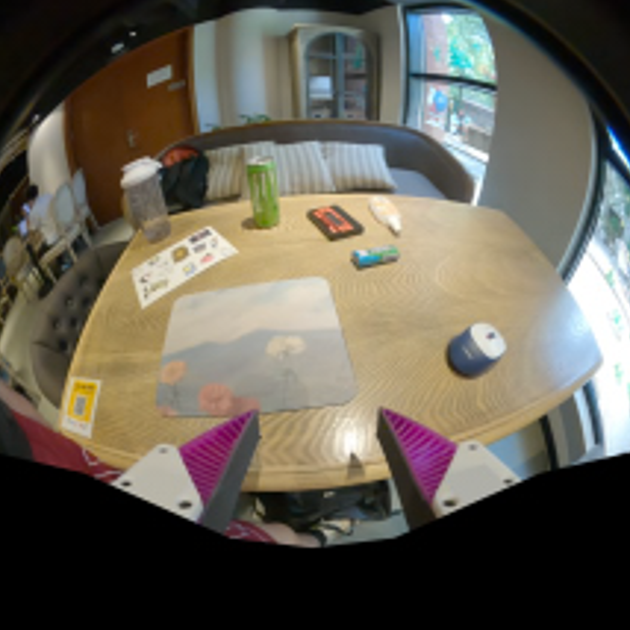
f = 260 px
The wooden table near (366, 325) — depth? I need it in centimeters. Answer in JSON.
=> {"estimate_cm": 35.7}
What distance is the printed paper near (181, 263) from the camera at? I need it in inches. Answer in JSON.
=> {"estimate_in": 18.3}
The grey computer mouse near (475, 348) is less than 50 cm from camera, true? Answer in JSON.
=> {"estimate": true}
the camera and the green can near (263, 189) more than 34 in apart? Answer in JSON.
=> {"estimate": false}
